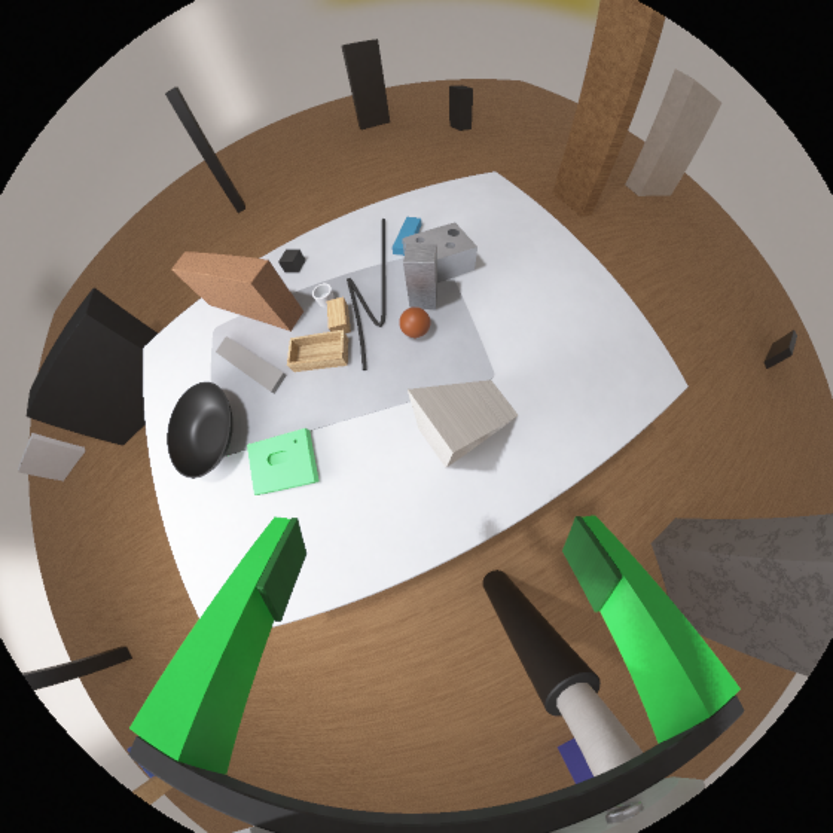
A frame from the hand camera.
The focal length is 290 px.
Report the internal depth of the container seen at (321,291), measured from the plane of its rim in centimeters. About 2.1 centimetres
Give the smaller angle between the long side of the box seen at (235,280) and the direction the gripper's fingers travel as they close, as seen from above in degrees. About 23 deg
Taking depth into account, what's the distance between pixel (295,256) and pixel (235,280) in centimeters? About 16.2 centimetres
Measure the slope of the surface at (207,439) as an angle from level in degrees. About 0 deg
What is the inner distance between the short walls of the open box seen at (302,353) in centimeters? About 7.6 centimetres
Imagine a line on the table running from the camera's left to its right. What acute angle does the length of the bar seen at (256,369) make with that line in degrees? About 30 deg
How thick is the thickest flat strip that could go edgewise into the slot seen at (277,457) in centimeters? About 1.6 centimetres
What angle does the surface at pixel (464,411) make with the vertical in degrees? About 38 deg
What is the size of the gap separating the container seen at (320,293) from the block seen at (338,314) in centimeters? About 0.9 centimetres
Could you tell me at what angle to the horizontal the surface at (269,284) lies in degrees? About 90 deg
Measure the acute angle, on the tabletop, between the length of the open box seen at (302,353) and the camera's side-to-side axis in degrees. About 3 deg
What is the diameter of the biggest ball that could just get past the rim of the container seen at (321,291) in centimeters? About 2.7 centimetres
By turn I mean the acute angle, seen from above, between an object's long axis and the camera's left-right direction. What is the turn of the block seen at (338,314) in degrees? About 79 deg
